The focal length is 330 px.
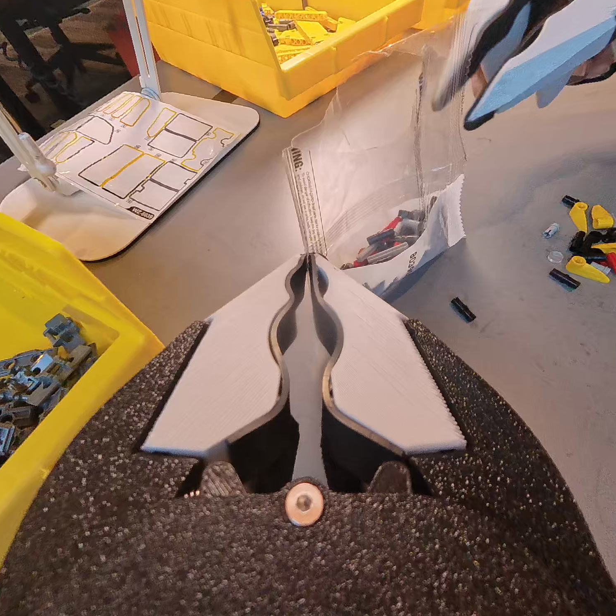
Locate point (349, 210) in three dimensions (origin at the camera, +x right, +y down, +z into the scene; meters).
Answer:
(0.018, -0.041, 0.136)

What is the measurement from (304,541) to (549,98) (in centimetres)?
24.6

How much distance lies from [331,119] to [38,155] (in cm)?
27.0

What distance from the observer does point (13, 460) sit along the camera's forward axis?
5.38 inches

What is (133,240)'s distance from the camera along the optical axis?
26.5 centimetres

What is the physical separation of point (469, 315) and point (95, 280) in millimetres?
187

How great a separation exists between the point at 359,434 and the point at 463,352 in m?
0.139

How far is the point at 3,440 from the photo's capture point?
0.534ft

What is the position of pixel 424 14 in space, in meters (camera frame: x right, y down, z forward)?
(0.140, -0.353, 0.380)

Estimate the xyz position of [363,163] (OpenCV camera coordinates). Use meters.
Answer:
(0.022, -0.058, 0.130)

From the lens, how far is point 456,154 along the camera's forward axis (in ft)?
0.560

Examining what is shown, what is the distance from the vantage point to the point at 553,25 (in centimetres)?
14.2

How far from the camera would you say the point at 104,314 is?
0.510ft

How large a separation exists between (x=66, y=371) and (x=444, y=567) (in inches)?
8.30

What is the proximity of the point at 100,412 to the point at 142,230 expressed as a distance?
0.236 meters

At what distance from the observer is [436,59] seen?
13.2 cm

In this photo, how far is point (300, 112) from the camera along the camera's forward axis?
336mm

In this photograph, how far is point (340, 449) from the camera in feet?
0.252
